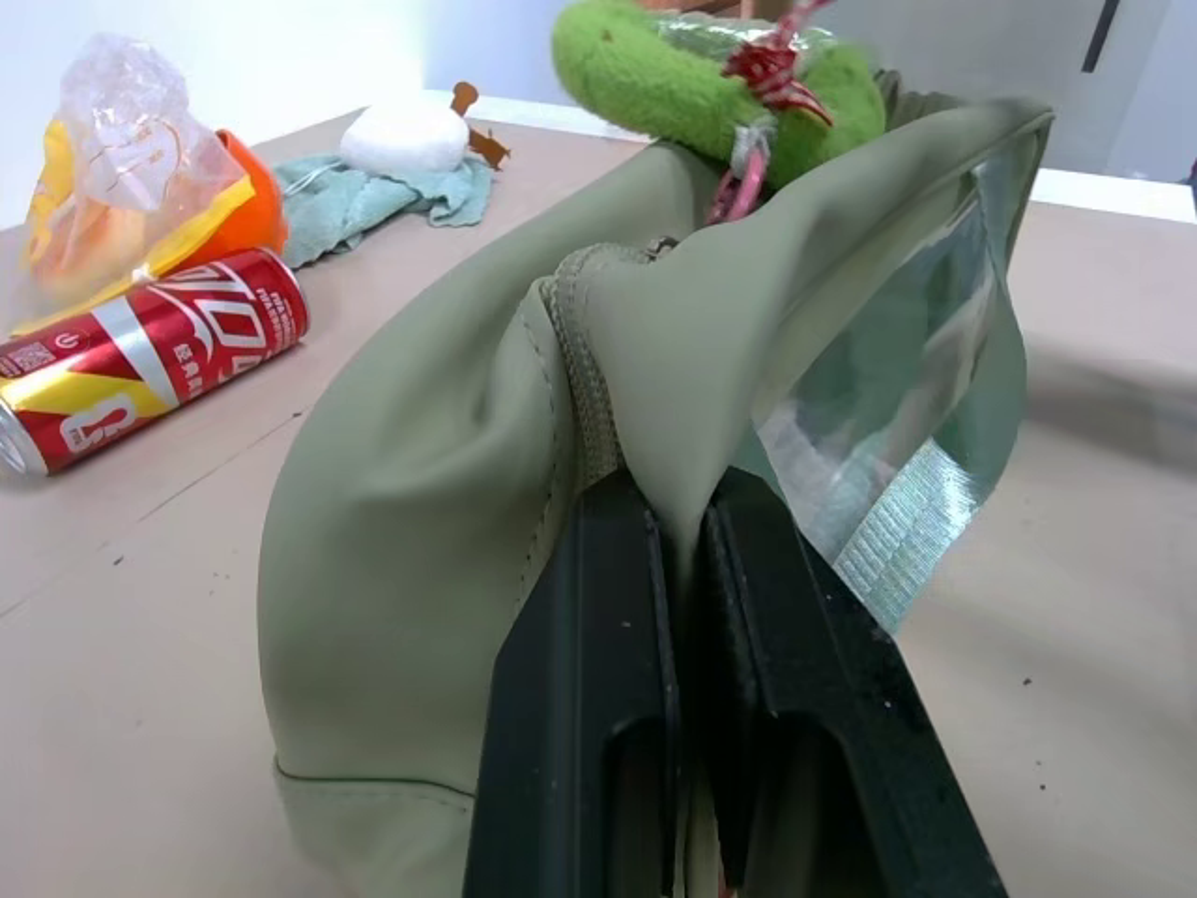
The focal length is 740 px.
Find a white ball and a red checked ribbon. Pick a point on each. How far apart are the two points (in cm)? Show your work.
White ball: at (397, 139), depth ≈ 53.1 cm
Red checked ribbon: at (767, 60), depth ≈ 15.2 cm
Difference in the image plane ≈ 23.2 cm
Depth difference = 53.1 − 15.2 = 37.9 cm
Total distance = √(difference in the image plane² + depth difference²) = √(23.2² + 37.9²) = 44.4 cm
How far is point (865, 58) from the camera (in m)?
0.16
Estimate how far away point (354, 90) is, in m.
0.79
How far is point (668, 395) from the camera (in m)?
0.09
